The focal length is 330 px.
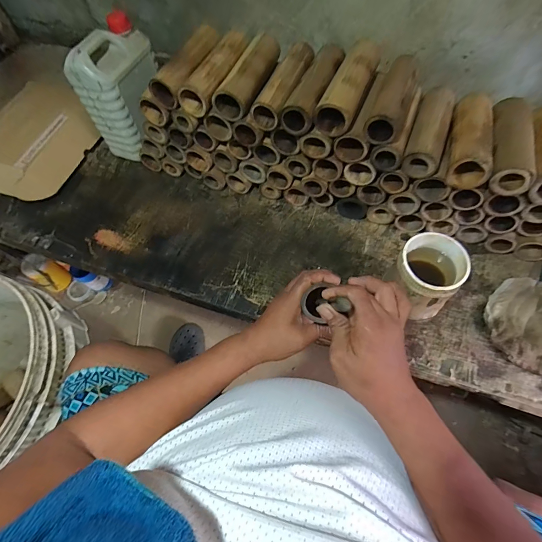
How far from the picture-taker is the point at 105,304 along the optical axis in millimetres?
1212

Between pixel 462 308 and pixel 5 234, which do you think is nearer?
pixel 462 308

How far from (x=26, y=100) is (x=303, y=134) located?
2.191 ft

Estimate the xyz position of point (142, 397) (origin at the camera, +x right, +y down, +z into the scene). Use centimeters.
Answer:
(-14.8, 14.5, 37.3)

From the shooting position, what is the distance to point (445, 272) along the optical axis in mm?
519

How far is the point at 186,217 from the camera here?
700 mm

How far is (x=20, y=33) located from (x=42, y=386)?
1223mm

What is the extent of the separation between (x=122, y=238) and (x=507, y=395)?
2.417 ft

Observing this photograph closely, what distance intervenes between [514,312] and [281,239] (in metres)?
0.419

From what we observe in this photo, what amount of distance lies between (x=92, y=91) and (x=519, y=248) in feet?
2.813

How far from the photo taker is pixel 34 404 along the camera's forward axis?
53.2cm

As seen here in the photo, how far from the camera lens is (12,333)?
2.764 feet

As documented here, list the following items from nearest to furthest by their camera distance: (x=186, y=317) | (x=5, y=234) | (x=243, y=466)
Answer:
(x=243, y=466), (x=5, y=234), (x=186, y=317)

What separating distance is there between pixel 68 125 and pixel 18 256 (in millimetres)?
640

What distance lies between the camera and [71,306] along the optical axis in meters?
1.230

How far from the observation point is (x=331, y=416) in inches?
13.53

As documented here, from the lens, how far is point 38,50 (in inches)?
39.96

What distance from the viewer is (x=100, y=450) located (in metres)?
0.331

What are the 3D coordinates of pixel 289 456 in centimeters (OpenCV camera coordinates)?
(1.6, 16.4, 28.8)

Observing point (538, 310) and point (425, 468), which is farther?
point (538, 310)

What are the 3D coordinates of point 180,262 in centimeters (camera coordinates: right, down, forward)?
(-17.8, -1.7, 63.9)

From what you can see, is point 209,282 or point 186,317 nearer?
point 209,282

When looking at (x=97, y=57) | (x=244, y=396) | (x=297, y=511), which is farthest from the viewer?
(x=97, y=57)
